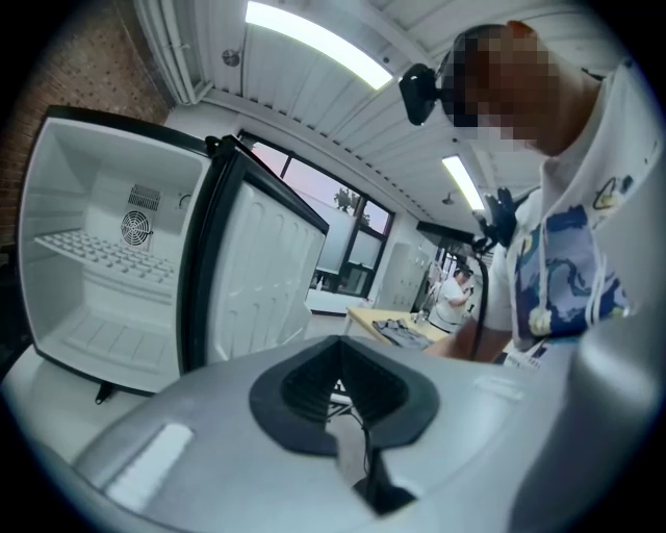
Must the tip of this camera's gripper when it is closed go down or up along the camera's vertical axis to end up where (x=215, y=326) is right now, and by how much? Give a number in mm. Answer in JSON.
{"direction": "down", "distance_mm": 29}

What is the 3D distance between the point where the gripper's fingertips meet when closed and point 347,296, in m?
2.952

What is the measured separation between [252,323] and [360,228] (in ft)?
9.354

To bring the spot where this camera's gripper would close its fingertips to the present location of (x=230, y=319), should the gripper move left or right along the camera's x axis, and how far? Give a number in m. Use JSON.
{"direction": "left", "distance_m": 0.161}

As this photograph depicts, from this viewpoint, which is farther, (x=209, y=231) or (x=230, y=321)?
(x=230, y=321)

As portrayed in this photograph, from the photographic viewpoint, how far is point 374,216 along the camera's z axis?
3.058m

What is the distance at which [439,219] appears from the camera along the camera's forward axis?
321.6 centimetres

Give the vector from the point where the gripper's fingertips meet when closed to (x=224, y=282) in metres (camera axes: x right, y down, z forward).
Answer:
(-0.138, -0.028, 0.055)

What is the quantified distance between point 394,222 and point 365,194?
0.903m

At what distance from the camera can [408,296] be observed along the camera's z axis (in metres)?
2.954

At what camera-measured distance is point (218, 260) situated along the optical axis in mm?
154

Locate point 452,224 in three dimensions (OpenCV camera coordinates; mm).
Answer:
(2827, -885, 3169)

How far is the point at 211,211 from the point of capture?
136 mm

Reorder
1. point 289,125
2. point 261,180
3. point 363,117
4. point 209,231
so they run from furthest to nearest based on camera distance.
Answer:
1. point 289,125
2. point 363,117
3. point 261,180
4. point 209,231

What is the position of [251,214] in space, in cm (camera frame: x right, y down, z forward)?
(-10.6, -6.1, 18.7)

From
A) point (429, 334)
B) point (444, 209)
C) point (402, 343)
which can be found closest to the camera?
point (402, 343)

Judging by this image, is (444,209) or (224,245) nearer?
(224,245)

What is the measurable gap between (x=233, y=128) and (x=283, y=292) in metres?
2.501

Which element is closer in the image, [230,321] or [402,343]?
[230,321]

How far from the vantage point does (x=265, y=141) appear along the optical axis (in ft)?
6.299

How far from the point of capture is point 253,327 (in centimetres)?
27.1

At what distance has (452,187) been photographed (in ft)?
6.494

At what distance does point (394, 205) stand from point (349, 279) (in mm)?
1766

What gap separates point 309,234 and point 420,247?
3.714m

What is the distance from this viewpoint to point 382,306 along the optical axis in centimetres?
284.7

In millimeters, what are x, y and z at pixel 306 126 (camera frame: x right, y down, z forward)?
(-373, -1895, 1789)

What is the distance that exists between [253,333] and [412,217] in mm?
3625
